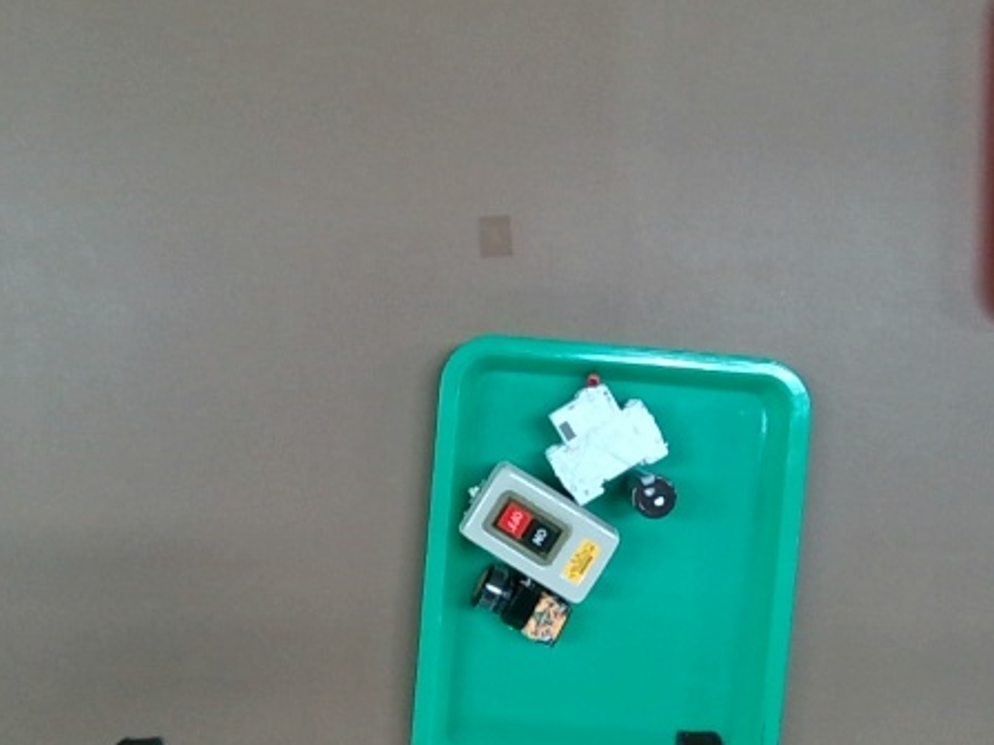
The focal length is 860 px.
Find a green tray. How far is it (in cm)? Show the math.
Position in the image: (677, 644)
Opposite edges: (427, 562), (792, 592)
Apparent span = sqrt((792 - 427)^2 + (592 - 562)^2) = 366 px
Real span ≈ 26.1 cm
Depth = focal length * real span / apparent span = 860 * 26.1 / 366 = 61.3 cm
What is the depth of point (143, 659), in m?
0.631
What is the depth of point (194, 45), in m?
0.612
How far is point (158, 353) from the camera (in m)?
0.622
